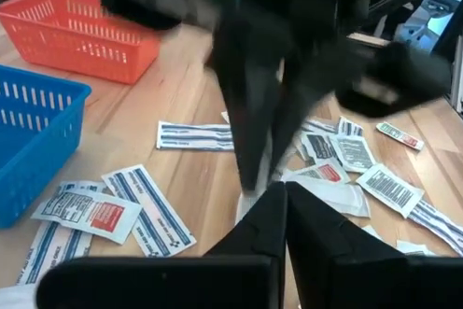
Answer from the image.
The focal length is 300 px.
Direction check: does moving the red-print packet @ column 385, row 128 to the red-printed packet @ column 93, row 212 mean going left or right in the image? Answer: left
Down or up in the picture: which way must the red-printed packet @ column 93, row 212 go to end up at the red-print packet @ column 385, row 128? Answer: up
To reach where the red-printed packet @ column 93, row 212 sits, must the red-print packet @ column 385, row 128 move closer to the camera or farther from the camera? Answer: closer
